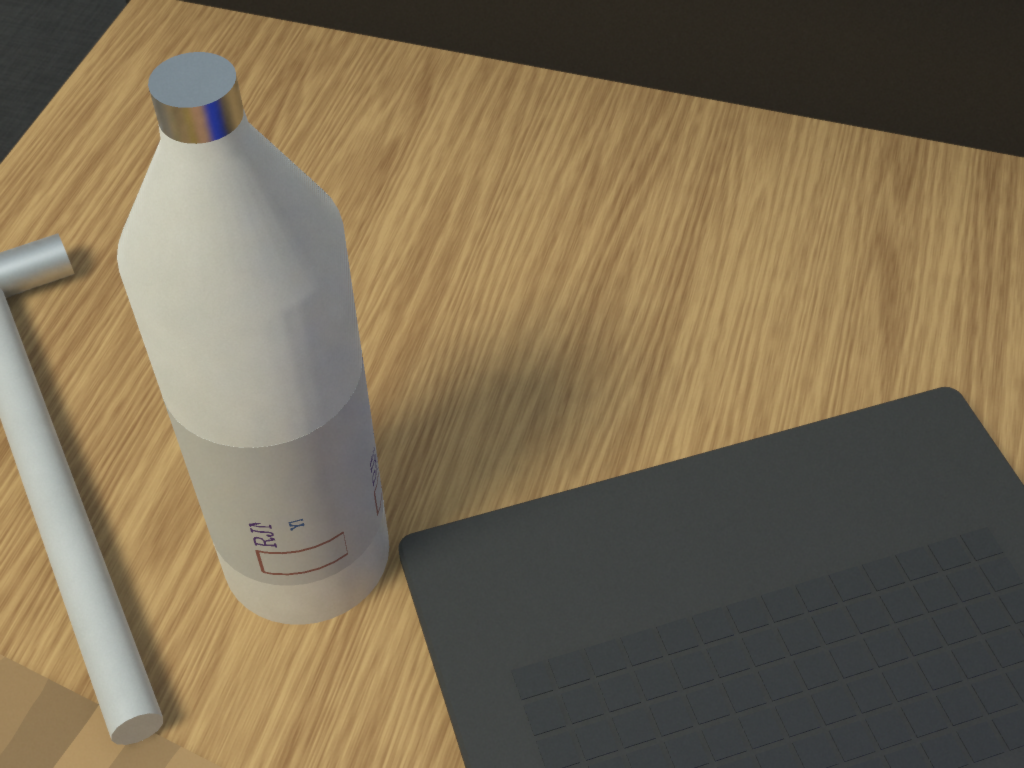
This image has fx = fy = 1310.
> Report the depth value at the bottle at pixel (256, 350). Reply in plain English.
Approximately 49.7 cm.
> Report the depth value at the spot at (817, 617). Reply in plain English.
Approximately 65.3 cm.
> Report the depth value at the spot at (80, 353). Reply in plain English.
Approximately 77.8 cm.
